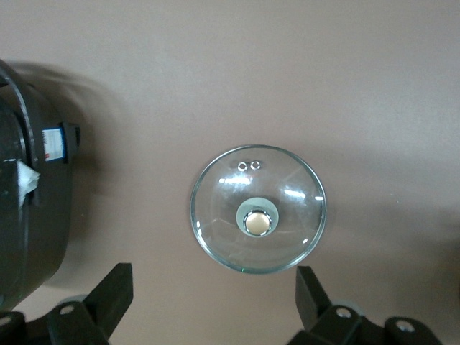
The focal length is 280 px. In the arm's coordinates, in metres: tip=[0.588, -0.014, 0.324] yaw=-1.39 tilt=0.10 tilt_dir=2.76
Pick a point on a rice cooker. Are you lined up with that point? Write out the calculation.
Rice cooker: pixel (28, 215)
Spot straight below the gripper: (236, 178)
Offset right in the image ≈ -0.267 m
Offset up in the image ≈ -0.019 m
Image right, in the arm's axes = (cos(yaw), sin(yaw)) = (cos(-1.39), sin(-1.39)) = (0.180, -0.984)
Image up, in the arm's axes = (-sin(yaw), cos(yaw)) = (0.984, 0.180)
Move = offset right · image right + offset up · image up = -0.267 · (0.180, -0.984) + (-0.019) · (0.984, 0.180) = (-0.067, 0.259) m
Goal = tip + move = (0.588, -0.014) + (-0.067, 0.259) = (0.521, 0.245) m
Distance to move = √((-0.067)² + 0.259²) = 0.268 m
Lined up (within 0.02 m)? 0.268 ≥ 0.02, so no
